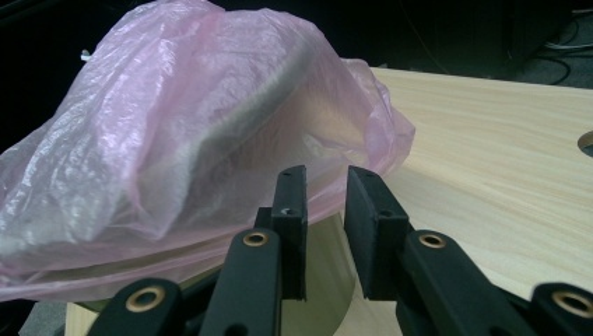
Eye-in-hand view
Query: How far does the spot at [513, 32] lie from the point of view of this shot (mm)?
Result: 1272 millimeters
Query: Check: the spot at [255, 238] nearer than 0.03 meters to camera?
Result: no
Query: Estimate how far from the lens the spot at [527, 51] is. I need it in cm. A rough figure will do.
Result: 139 centimeters
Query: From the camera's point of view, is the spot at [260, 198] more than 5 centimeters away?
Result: yes
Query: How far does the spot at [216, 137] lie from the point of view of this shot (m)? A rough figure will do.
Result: 0.13 meters
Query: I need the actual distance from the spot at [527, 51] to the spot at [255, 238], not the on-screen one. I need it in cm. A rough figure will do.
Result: 180 centimeters
